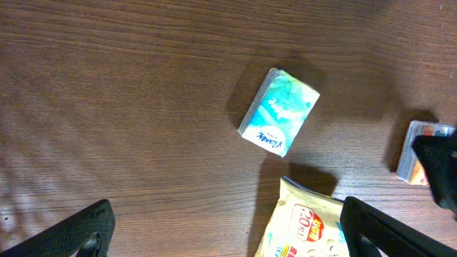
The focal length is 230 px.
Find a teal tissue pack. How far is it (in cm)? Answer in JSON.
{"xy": [286, 97], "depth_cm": 22.2}
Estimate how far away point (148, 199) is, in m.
0.251
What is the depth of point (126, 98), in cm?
22.3
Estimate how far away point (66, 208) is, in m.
0.237
